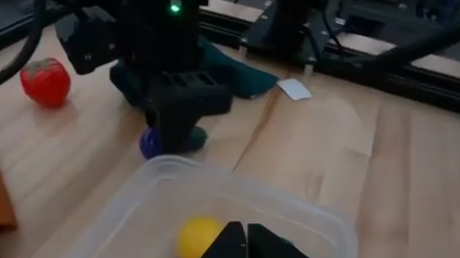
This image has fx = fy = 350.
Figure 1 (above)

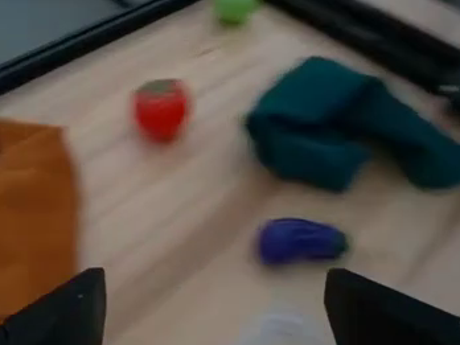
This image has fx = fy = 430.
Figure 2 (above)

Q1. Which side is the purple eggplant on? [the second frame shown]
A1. Right.

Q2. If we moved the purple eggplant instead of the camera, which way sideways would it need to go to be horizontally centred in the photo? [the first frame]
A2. Right.

